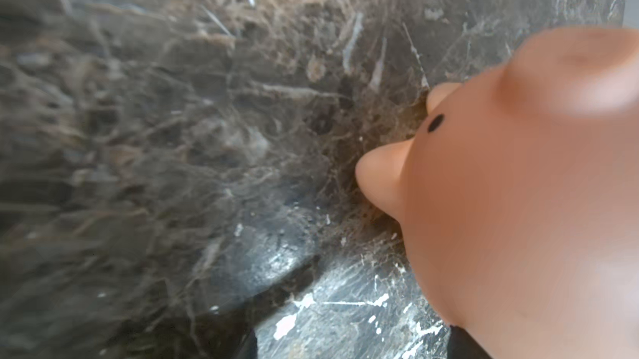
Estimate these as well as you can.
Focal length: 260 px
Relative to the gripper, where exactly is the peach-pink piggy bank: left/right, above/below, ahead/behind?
5.2 centimetres right, 5.9 centimetres up and 0.2 centimetres back, gripper frame.
